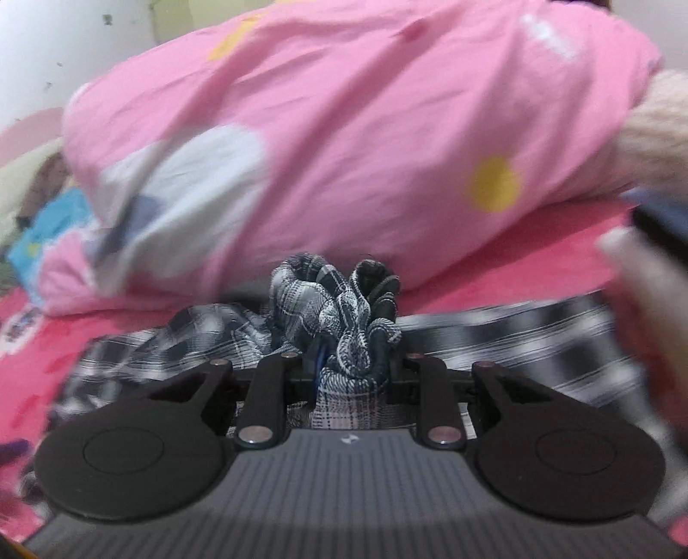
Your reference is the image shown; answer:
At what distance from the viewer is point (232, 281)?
25.7 cm

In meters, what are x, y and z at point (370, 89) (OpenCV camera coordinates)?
(0.016, -0.131, 0.215)

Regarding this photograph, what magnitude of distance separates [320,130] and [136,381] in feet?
0.897

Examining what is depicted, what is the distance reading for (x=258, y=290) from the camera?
0.268 metres

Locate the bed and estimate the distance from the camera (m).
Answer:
(494, 275), 0.281 m

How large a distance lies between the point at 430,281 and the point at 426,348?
0.079m

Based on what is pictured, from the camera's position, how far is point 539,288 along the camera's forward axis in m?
0.256

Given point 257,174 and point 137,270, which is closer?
point 257,174

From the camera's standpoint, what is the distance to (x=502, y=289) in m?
0.266

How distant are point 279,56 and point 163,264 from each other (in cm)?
20.9

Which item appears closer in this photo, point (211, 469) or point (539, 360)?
point (211, 469)

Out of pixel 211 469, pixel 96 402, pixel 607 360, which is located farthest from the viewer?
pixel 96 402

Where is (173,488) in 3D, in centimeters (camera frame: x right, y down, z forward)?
(-3.0, 3.8, 3.9)

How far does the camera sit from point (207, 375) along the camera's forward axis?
0.255 feet

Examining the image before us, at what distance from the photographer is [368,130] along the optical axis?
0.215m

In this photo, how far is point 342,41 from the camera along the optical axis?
235mm

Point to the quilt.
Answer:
(344, 129)

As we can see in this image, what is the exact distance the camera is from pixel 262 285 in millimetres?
262

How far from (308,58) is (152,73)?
0.526 ft
